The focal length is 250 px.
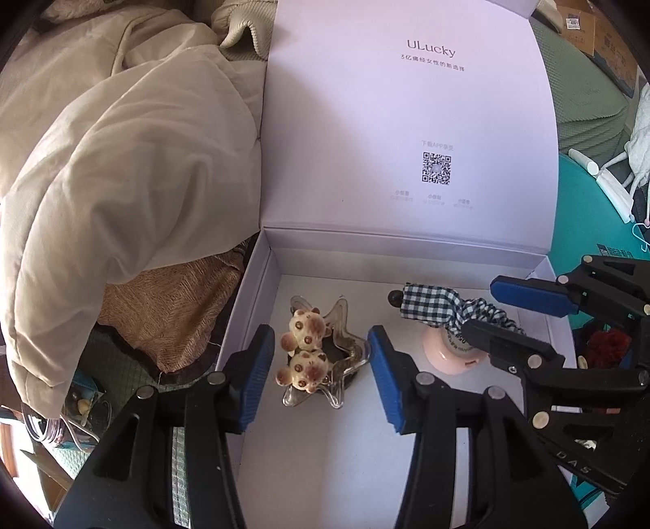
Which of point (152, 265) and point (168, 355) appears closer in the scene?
point (152, 265)

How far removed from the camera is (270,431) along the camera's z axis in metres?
0.13

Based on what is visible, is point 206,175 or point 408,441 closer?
point 206,175

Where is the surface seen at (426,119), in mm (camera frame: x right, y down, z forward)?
(64, -87, 126)

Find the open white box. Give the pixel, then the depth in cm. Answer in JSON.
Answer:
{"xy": [260, 293], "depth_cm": 15.9}

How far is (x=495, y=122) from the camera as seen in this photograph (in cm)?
11.7

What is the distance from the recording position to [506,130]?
117 millimetres

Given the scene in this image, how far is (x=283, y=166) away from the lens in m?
0.15

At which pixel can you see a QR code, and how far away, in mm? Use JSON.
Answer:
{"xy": [437, 168], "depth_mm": 134}

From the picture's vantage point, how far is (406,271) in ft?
0.58

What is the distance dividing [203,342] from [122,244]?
4.40 inches

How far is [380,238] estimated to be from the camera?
6.06 inches

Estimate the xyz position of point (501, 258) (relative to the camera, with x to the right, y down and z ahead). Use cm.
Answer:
(13.0, -0.3, 14.8)

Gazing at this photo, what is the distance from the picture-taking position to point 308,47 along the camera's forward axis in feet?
0.40

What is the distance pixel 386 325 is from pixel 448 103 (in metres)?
0.16

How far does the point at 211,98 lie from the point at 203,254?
0.09m

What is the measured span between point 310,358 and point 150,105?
12.4cm

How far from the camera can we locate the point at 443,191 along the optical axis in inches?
5.41

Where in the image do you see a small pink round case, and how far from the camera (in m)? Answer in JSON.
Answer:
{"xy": [447, 349], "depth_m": 0.139}

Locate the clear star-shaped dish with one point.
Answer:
(345, 346)

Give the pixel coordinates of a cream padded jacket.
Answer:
(101, 162)
